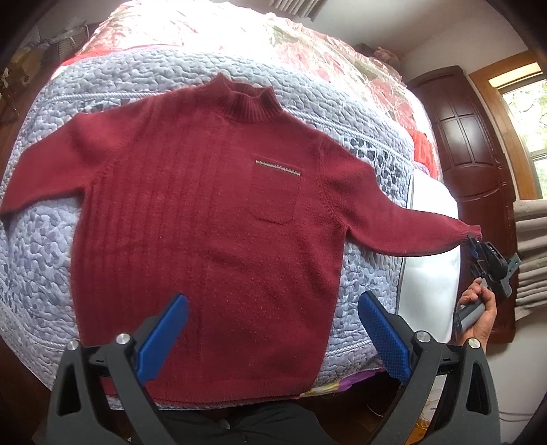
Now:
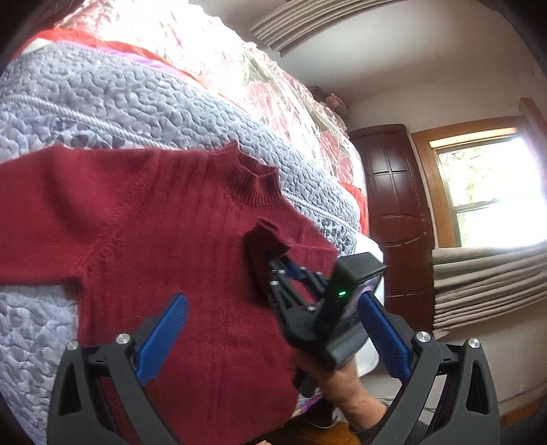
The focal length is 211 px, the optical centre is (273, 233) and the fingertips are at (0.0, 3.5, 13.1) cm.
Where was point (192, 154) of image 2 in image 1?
[180, 91]
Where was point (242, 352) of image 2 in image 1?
[230, 273]
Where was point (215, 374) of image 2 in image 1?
[192, 292]
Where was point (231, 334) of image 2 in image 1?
[215, 248]
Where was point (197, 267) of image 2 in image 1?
[184, 178]
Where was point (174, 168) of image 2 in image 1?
[164, 104]
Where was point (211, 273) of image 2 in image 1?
[198, 183]
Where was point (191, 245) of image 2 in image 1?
[179, 160]
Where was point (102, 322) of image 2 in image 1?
[95, 221]
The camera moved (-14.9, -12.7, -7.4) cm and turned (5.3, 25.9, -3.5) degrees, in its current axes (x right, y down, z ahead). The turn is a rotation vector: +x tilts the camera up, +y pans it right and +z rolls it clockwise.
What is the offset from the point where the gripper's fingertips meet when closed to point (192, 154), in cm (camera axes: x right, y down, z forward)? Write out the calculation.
Same point in image 1: (180, 91)
Lens distortion: too large to triangulate
Estimated depth: about 29.4 cm
Right of the camera: about -12.5 cm
Down from the camera: about -12.3 cm
Offset = (right, down, depth) - fingertips = (-12.5, -12.3, 29.4) - (0.0, 3.5, 13.1) = (-12.5, -15.8, 16.3) cm
Between the fingers? no
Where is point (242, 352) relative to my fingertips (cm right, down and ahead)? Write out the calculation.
Same point in image 1: (230, 273)
Lens distortion: large, but it mostly cancels out here
Corrected for the turn = (230, 273) rotated by (-5.3, -25.9, 3.5) degrees = (105, 299)
Shift in x = 105 - 242 = -137 px
Pixels from centre = 105 - 273 = -168 px
Depth = (focal length * move right - pixels from centre * move ahead) / shift = (211 * (-14.9) - (-168) * (-7.4)) / (-137) = (-3143.9 - 1243.2) / (-137) = -4387.1 / (-137) = 32.0 cm
Right of the camera: about -5.2 cm
Down from the camera: about 20.4 cm
Offset = (right, down, depth) - fingertips = (-5.2, 20.4, 32.0) - (0.0, 3.5, 13.1) = (-5.2, 16.9, 18.9) cm
Between the fingers? no
